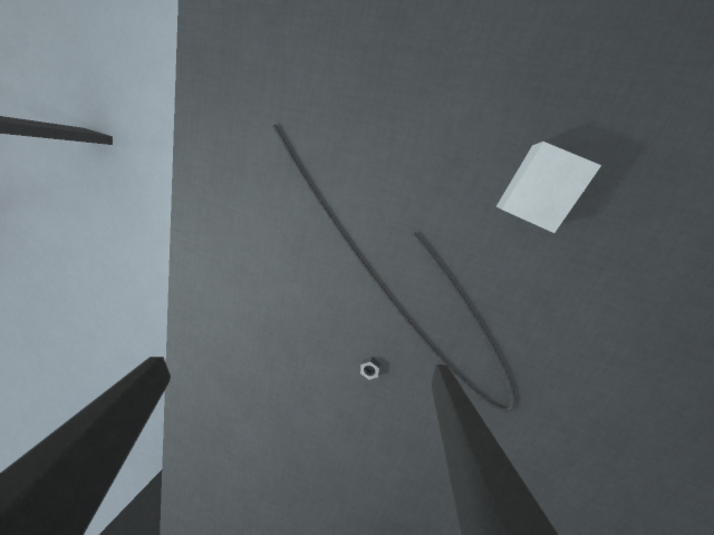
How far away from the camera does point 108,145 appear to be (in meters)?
1.245

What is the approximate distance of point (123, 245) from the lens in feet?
4.518

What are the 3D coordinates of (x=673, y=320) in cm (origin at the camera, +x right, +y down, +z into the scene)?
(21.2, 3.5, 20.1)

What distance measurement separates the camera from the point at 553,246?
207 millimetres

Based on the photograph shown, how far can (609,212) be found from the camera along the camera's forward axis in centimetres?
19.3

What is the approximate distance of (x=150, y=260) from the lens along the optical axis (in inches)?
53.48

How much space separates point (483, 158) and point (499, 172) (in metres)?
0.014

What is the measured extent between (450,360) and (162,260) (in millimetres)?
1447

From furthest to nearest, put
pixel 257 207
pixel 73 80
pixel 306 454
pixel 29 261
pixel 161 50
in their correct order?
pixel 29 261, pixel 73 80, pixel 161 50, pixel 306 454, pixel 257 207

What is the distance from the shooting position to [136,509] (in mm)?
1480

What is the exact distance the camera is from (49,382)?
184.8cm

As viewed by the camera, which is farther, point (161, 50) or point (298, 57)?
point (161, 50)

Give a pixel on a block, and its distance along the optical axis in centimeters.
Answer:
(547, 185), 17.9 centimeters

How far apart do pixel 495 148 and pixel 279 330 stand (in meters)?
0.236

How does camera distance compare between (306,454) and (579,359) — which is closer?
(579,359)

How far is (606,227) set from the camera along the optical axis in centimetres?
19.6

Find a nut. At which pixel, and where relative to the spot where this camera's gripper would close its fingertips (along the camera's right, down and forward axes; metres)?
(370, 372), offset (0.030, 0.062, 0.175)

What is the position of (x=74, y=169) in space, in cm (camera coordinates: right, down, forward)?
(-125.3, -43.3, 133.0)

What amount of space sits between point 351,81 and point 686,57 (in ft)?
0.627
